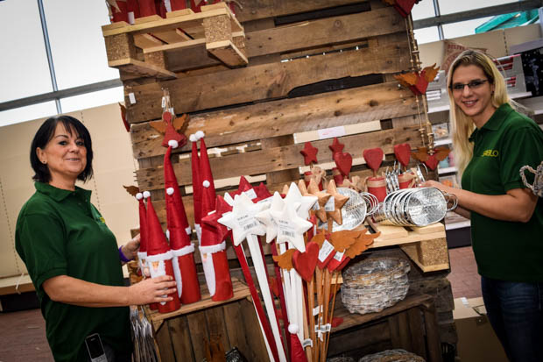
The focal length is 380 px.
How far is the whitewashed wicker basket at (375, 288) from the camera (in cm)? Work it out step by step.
Edges: (341, 285), (409, 285)
Actual span ~ 32.2 cm
Span in the image = 409 - 341 = 68 px
Depth = focal length * actual span / span in the image = 380 * 32.2 / 68 = 179.9 cm
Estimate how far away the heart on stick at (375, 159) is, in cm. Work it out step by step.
Edges: (374, 147), (374, 172)
Actual span ~ 12.4 cm
Span in the image = 172 - 147 = 25 px
Depth = focal length * actual span / span in the image = 380 * 12.4 / 25 = 188.5 cm
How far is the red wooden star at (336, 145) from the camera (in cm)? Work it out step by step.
Edges: (333, 138), (342, 152)
Actual span ~ 9.3 cm
Span in the image = sqrt((342 - 333)**2 + (152 - 138)**2) = 17 px
Depth = focal length * actual span / span in the image = 380 * 9.3 / 17 = 207.9 cm
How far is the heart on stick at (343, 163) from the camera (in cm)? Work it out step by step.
Edges: (344, 152), (344, 177)
Actual span ~ 12.9 cm
Span in the image = 177 - 152 = 25 px
Depth = focal length * actual span / span in the image = 380 * 12.9 / 25 = 196.1 cm
